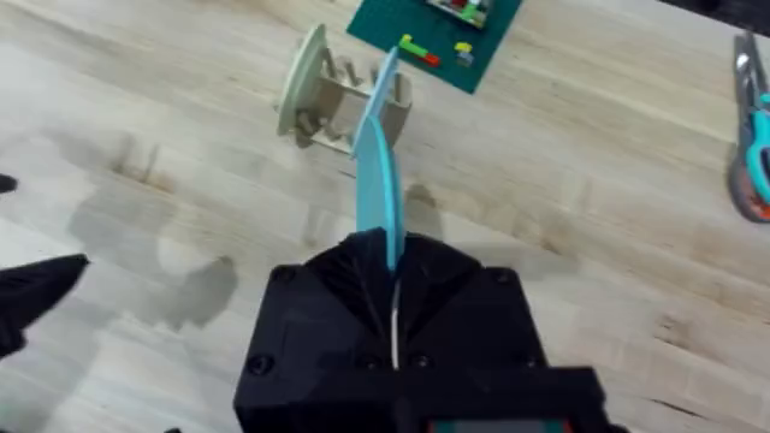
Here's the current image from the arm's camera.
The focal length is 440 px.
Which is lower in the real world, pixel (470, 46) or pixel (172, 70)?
It's pixel (172, 70).
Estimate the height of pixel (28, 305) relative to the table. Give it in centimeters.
It's 22.5 cm up.
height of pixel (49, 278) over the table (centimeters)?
Its height is 21.7 cm.
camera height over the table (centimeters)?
It's 46.8 cm up.
